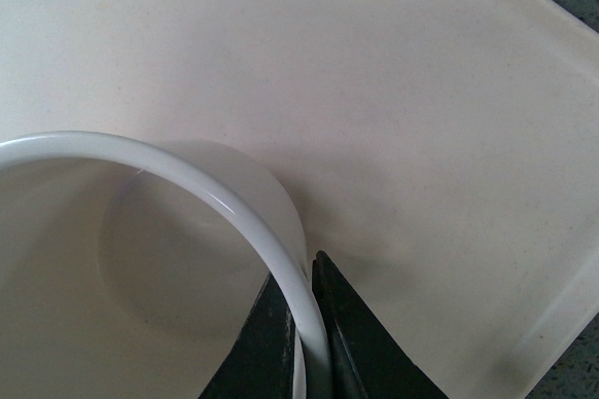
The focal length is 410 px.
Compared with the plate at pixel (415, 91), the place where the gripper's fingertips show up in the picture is lower.
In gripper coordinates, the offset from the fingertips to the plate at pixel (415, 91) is 0.050 meters right, 0.016 meters up and 0.084 meters forward.
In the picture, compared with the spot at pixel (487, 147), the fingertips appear lower.
